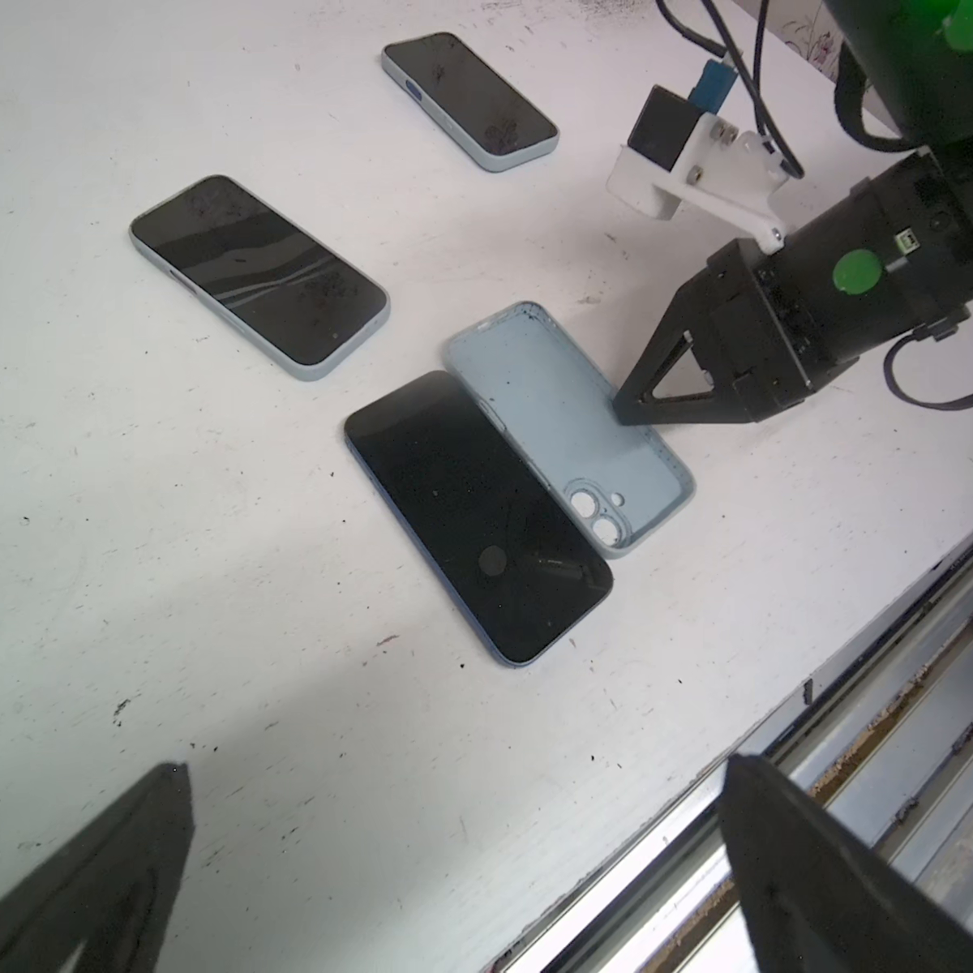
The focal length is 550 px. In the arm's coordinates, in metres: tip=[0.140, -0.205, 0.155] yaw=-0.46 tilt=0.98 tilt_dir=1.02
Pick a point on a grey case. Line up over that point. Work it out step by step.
Grey case: at (522, 366)
Where the gripper would land: (407, 802)
Offset right in the image ≈ 0.059 m
Offset up in the image ≈ 0.211 m
Image right, in the arm's axes = (cos(yaw), sin(yaw)) = (cos(-0.46), sin(-0.46)) = (0.896, -0.444)
Image up, in the arm's axes = (-sin(yaw), cos(yaw)) = (0.444, 0.896)
Move = offset right · image right + offset up · image up = 0.059 · (0.896, -0.444) + 0.211 · (0.444, 0.896) = (0.147, 0.163) m
Target = tip + move = (0.140, -0.205) + (0.147, 0.163) = (0.287, -0.042) m
Length of the move = √(0.147² + 0.163²) = 0.219 m
Already lined up (within 0.02 m)? 0.219 ≥ 0.02, so no
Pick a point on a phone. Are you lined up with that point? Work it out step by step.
Phone: at (301, 302)
Where the gripper would land: (407, 802)
Offset right in the image ≈ -0.069 m
Offset up in the image ≈ 0.232 m
Image right, in the arm's axes = (cos(yaw), sin(yaw)) = (cos(-0.46), sin(-0.46)) = (0.896, -0.444)
Image up, in the arm's axes = (-sin(yaw), cos(yaw)) = (0.444, 0.896)
Move = offset right · image right + offset up · image up = -0.069 · (0.896, -0.444) + 0.232 · (0.444, 0.896) = (0.041, 0.239) m
Target = tip + move = (0.140, -0.205) + (0.041, 0.239) = (0.181, 0.034) m
Length of the move = √(0.041² + 0.239²) = 0.242 m
Lined up (within 0.02 m)? 0.242 ≥ 0.02, so no
